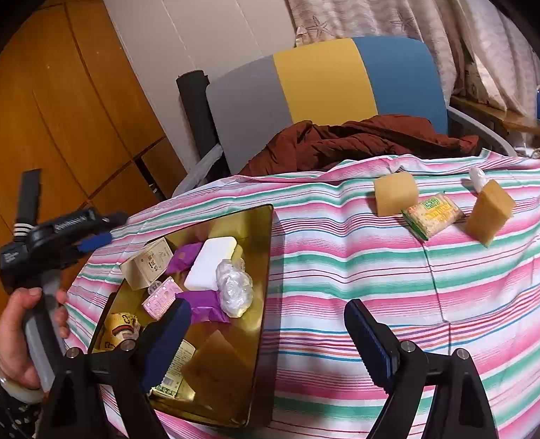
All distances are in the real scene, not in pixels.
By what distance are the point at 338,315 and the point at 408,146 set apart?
46.5cm

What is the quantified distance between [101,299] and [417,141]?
85.1 cm

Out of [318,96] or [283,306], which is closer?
[283,306]

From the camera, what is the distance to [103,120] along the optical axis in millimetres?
811

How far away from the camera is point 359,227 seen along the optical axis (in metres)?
0.281

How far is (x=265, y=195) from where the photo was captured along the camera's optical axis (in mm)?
436

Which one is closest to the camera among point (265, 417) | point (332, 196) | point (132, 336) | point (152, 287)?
point (265, 417)

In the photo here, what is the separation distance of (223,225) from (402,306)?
0.276m

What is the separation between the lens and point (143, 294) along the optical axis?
328 millimetres

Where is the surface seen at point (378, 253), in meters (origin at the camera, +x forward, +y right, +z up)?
(0.237, 0.131, -0.039)

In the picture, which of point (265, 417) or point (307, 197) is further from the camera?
point (307, 197)

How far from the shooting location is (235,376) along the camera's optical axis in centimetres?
14.4

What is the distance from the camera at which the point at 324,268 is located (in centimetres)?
25.0

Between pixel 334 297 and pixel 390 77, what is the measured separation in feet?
3.066

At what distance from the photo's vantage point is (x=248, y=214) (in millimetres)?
319

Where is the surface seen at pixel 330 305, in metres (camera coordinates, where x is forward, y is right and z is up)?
(0.210, 0.064, -0.090)

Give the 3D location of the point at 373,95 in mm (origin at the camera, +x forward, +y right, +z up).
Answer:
(726, 428, 530)

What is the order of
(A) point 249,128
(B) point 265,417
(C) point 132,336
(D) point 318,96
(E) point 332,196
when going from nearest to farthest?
(B) point 265,417, (C) point 132,336, (E) point 332,196, (D) point 318,96, (A) point 249,128

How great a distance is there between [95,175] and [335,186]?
103.9 centimetres

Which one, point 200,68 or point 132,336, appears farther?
point 200,68

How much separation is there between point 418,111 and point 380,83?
205 mm

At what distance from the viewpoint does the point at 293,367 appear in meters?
0.167

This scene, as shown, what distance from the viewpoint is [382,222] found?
27.5cm
